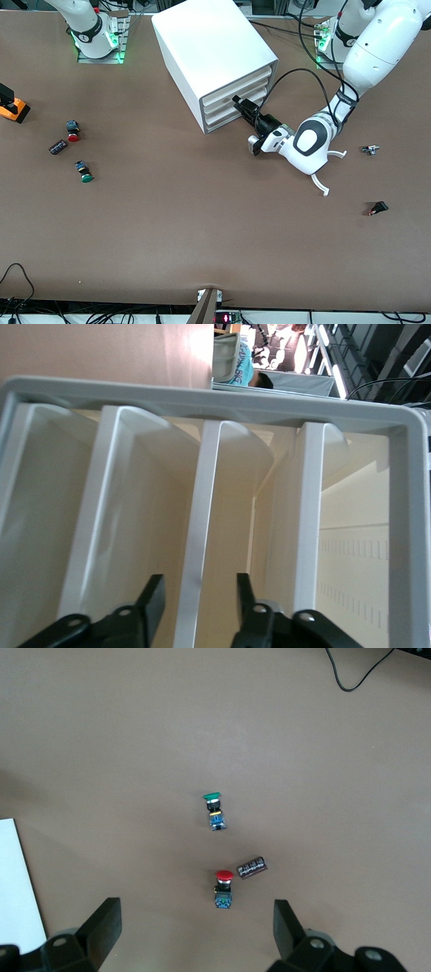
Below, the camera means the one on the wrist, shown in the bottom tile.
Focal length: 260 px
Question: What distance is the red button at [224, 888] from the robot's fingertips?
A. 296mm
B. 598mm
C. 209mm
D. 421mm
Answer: D

